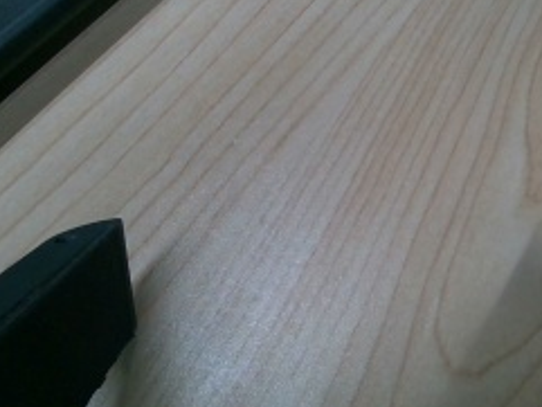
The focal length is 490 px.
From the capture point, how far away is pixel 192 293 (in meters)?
0.11

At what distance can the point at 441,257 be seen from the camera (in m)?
0.11

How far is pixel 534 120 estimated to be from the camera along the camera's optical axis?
12.7 centimetres

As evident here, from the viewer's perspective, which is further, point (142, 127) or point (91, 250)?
point (142, 127)

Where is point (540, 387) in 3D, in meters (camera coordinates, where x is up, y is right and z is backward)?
(-0.039, 0.057, -0.098)

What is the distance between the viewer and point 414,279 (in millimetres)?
110

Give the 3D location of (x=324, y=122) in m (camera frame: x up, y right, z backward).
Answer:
(0.022, 0.015, -0.130)

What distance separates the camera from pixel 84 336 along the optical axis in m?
0.07

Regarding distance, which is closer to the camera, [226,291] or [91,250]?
[91,250]

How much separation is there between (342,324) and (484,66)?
0.09 m

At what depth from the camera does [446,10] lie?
14.6 centimetres

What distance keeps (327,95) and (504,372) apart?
3.22 inches

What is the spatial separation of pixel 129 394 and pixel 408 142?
0.288 ft

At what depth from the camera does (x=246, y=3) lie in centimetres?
15.0

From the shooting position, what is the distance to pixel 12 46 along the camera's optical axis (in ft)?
0.45

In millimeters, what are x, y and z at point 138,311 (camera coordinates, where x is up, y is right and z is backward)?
(-23, -28, -106)

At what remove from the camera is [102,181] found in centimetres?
12.6

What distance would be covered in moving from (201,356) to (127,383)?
0.02m

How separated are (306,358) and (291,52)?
8.5cm

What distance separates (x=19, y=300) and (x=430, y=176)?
0.09 metres
